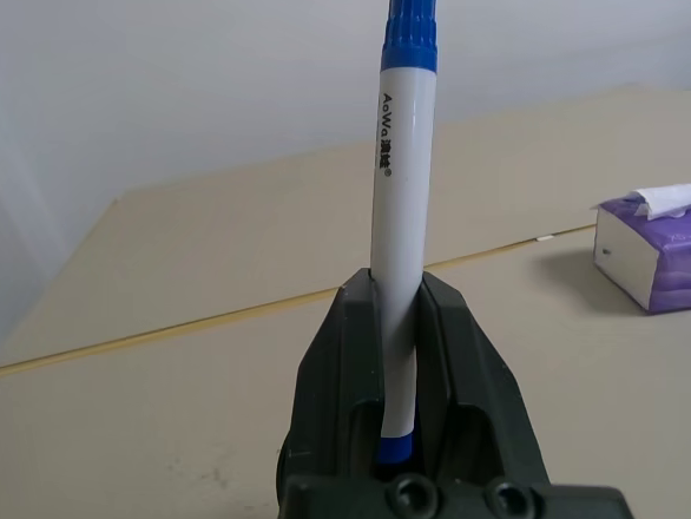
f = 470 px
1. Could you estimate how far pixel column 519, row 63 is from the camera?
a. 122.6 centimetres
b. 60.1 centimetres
a
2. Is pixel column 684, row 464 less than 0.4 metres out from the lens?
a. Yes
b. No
a
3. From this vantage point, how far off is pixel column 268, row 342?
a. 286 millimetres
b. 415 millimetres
b
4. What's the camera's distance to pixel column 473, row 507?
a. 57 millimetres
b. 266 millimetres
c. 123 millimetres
a
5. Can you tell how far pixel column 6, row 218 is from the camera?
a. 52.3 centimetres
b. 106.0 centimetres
b
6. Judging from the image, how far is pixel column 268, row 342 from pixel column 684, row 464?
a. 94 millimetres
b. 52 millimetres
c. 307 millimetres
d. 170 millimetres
c
